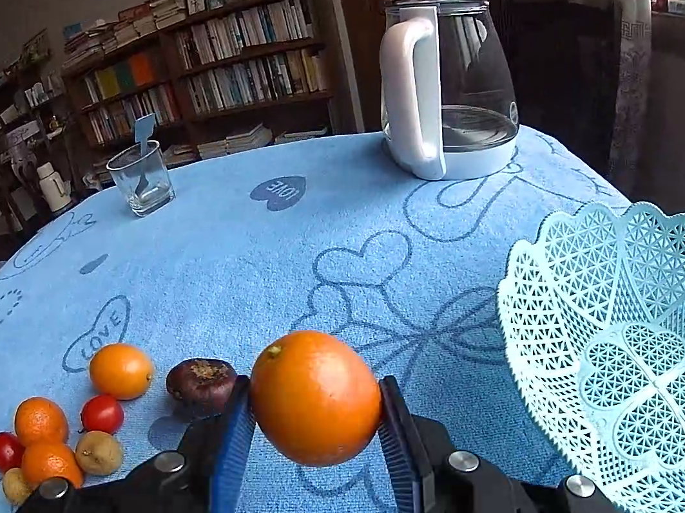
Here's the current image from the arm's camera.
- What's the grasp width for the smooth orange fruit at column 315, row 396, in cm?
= 3.4
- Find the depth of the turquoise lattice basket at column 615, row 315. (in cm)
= 20.0
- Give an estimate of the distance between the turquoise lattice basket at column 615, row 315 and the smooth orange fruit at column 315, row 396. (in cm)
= 21.9
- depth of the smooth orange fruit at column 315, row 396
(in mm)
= 99
